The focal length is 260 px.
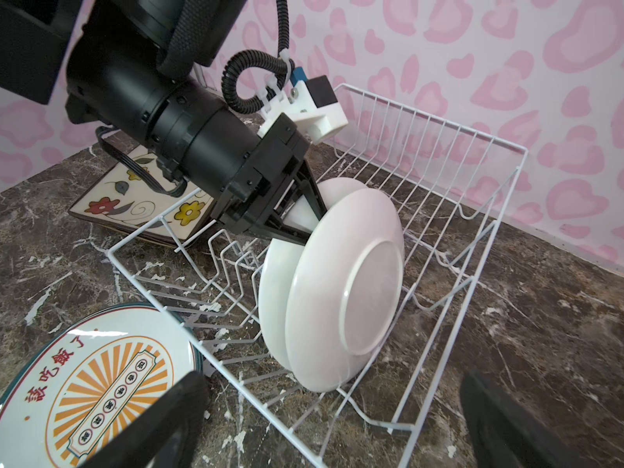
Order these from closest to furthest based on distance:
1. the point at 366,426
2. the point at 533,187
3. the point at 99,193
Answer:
the point at 366,426
the point at 533,187
the point at 99,193

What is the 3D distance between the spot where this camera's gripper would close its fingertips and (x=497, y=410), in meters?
0.05

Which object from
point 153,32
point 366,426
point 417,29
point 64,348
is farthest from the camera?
point 417,29

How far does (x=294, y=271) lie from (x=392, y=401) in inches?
8.00

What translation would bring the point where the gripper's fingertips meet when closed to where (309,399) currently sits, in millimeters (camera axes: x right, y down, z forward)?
(-10, 127, 208)

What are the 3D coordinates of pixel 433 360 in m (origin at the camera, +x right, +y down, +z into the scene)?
(0.153, 0.148, 0.317)

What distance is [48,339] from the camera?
0.36m

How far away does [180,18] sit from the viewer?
14.7 cm

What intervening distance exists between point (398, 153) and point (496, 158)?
17.2cm

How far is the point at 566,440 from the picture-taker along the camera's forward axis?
262 millimetres

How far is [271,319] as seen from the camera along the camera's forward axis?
21.3 centimetres

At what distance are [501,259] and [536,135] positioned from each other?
0.18 m

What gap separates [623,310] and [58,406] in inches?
28.25

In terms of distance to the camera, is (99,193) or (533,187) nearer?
(533,187)

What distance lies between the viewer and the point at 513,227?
425mm

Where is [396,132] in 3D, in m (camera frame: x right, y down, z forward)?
(0.166, -0.183, 0.499)

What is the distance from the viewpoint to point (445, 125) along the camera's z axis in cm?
43.6

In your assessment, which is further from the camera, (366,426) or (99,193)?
(99,193)

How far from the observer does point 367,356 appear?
276 mm

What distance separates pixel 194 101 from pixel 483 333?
396 mm

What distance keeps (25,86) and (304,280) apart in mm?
174

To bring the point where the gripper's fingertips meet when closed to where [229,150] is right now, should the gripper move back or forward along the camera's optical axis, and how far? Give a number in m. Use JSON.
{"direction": "forward", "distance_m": 0.085}

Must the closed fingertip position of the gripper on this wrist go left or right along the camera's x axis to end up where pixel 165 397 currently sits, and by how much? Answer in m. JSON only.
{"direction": "left", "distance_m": 0.051}

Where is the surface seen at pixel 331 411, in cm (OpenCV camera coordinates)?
(2.4, 18.7, 29.4)

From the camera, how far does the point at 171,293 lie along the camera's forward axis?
1.282 feet

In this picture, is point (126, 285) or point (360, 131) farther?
point (360, 131)

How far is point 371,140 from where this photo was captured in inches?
21.47
